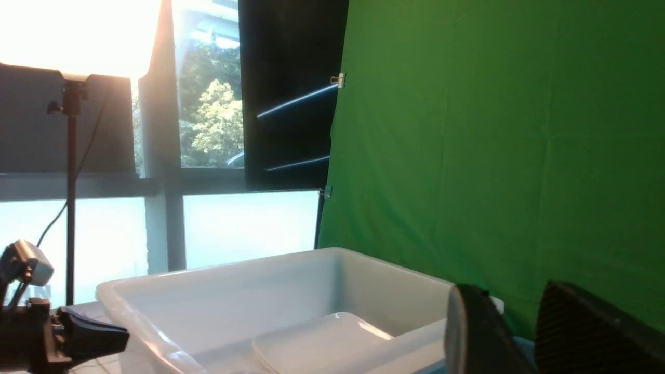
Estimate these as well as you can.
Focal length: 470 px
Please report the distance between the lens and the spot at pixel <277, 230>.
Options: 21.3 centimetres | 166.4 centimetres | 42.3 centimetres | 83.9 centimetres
166.4 centimetres
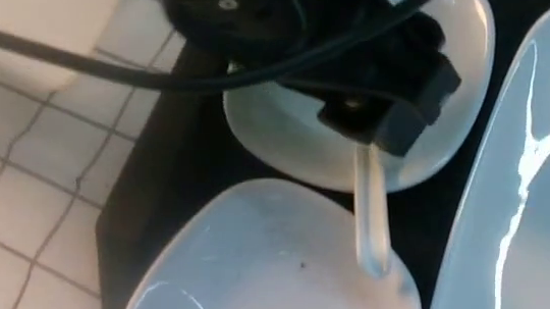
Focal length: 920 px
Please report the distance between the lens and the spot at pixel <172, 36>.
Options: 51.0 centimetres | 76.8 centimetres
51.0 centimetres
